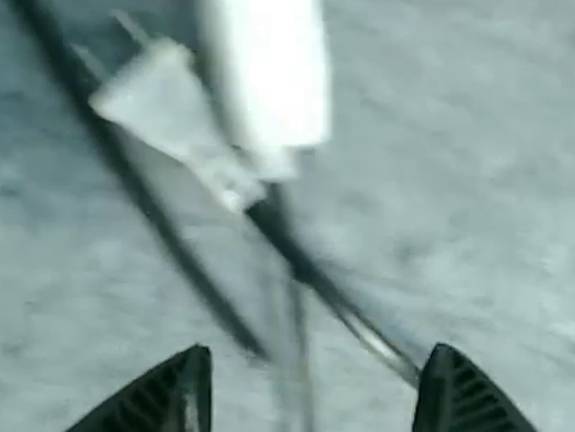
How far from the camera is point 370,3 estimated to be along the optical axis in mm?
171

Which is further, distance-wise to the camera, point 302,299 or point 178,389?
point 302,299

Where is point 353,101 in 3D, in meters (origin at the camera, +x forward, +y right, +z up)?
(0.174, 0.018, 0.031)

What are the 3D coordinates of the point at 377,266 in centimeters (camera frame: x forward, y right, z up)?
(18.4, 2.6, -1.5)

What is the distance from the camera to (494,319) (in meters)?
0.196

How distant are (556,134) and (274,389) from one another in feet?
0.366

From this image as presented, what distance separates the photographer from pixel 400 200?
0.182m

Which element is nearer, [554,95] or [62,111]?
[62,111]

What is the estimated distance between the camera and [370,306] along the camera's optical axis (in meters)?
0.186

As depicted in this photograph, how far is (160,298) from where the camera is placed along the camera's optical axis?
0.562 feet

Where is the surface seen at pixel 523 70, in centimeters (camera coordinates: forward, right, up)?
(18.4, 6.7, 4.1)

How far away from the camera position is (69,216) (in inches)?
6.37

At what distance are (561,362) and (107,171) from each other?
15.3 cm

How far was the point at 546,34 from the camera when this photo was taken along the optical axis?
0.184m

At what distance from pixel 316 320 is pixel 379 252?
0.089 feet

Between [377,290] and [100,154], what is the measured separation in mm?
87

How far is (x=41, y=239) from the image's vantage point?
161mm

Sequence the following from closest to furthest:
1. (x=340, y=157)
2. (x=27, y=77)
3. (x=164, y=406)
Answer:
(x=164, y=406) → (x=27, y=77) → (x=340, y=157)

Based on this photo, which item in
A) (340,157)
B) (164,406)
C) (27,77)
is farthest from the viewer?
(340,157)

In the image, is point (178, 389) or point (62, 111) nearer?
point (178, 389)

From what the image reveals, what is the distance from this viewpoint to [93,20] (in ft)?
0.510

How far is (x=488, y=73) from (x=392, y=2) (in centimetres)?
3.5

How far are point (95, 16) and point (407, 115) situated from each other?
86mm
